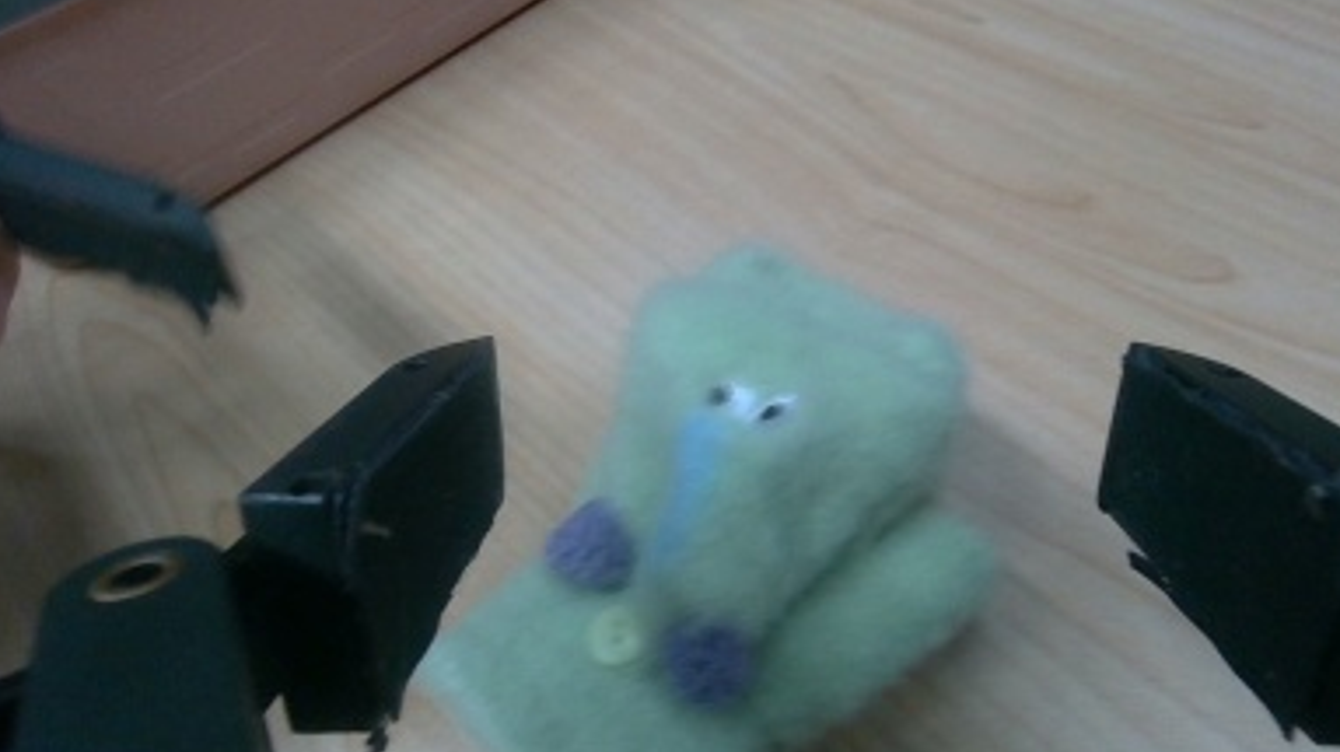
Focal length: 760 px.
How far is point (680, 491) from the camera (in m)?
0.129
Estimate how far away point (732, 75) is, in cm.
26.9
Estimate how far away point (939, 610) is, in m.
0.132
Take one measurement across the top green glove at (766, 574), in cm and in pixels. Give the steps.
Real size: about 6.8 cm
Edges: (597, 471), (913, 664)
Size in pixels = sqrt((913 - 597)^2 + (664 - 471)^2) = 370 px
